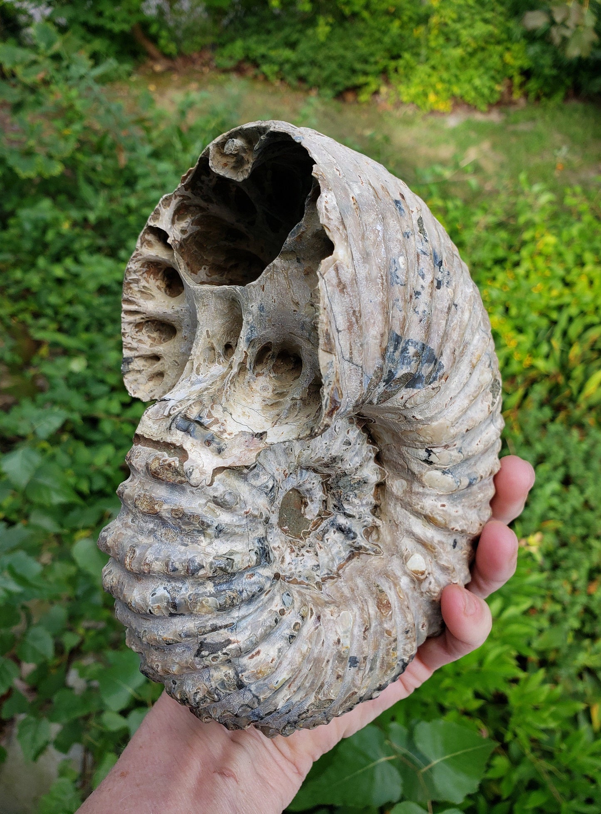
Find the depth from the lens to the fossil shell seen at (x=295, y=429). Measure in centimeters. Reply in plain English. The fossil shell seen at (x=295, y=429) appears at a camera distance of 20.9cm.
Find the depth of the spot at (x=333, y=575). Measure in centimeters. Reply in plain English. The spot at (x=333, y=575) appears at a camera distance of 24.3cm.
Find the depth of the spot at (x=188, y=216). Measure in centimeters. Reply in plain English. The spot at (x=188, y=216) appears at a camera distance of 24.5cm.
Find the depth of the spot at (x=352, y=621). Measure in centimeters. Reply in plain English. The spot at (x=352, y=621) appears at a camera distance of 22.6cm.
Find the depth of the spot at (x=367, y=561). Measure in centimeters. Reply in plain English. The spot at (x=367, y=561) appears at a camera distance of 24.9cm.
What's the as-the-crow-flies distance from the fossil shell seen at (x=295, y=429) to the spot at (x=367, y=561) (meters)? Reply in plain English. Measured point to point, the fossil shell seen at (x=295, y=429) and the spot at (x=367, y=561) are 0.071m apart.
